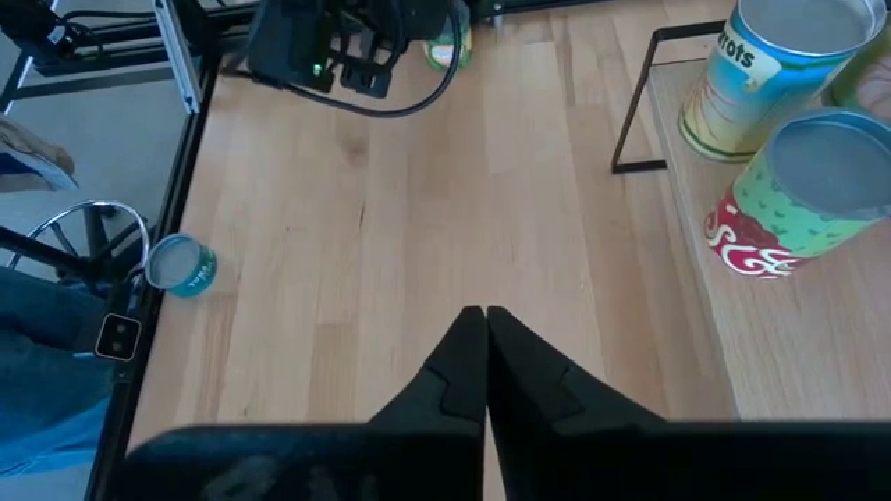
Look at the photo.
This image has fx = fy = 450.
**Question:** Which way would a fan aimed from the can at (181, 266) at the reddish label at (746, 245) push the air, left or right as seen by the camera?
**Answer:** right

**Question:** With depth measured from the camera, does `depth(the can at (181, 266)) < depth(the reddish label at (746, 245))` hold?
**Answer:** no

**Question:** With columns numbered from the left edge, is the column shift that would bring the can at (181, 266) to the centre negative or positive?
**Answer:** positive

